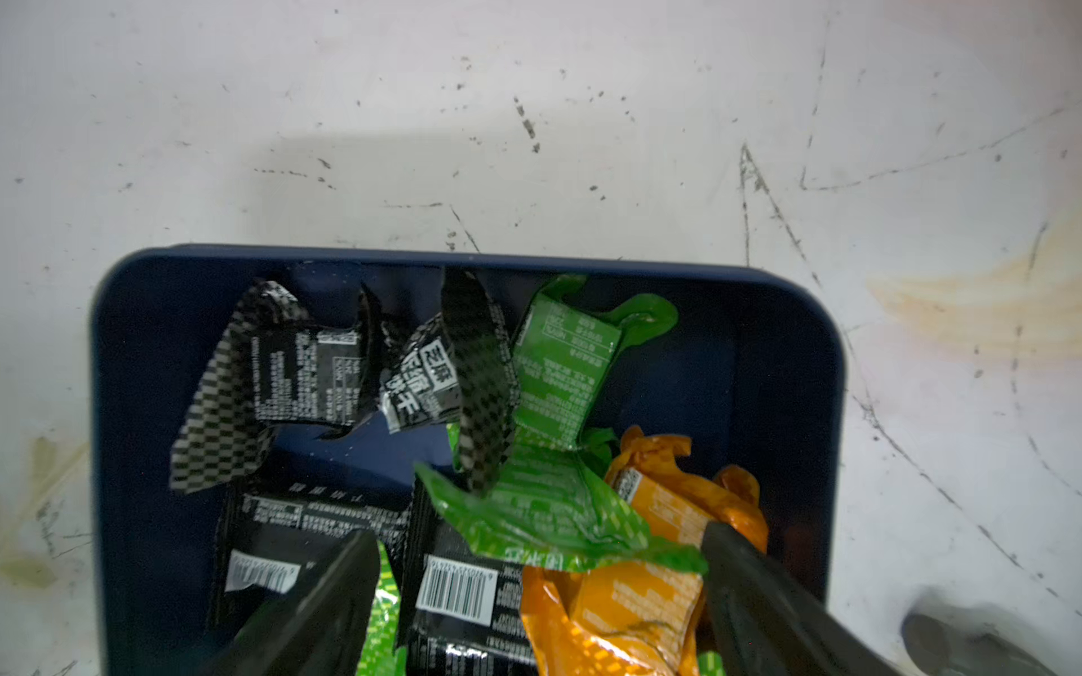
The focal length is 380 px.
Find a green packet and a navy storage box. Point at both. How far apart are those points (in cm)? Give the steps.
Green packet: pixel (550, 519), depth ≈ 10.1 cm
Navy storage box: pixel (738, 381), depth ≈ 13.9 cm
Difference in the image plane ≈ 7.6 cm
Depth difference = 13.9 − 10.1 = 3.8 cm
Straight-line distance = √(difference in the image plane² + depth difference²) = √(7.6² + 3.8²) = 8.5 cm
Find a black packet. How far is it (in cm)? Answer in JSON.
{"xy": [460, 616], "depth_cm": 12.4}
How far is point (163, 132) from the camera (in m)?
0.154
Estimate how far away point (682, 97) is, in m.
0.137
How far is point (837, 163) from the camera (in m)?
0.134
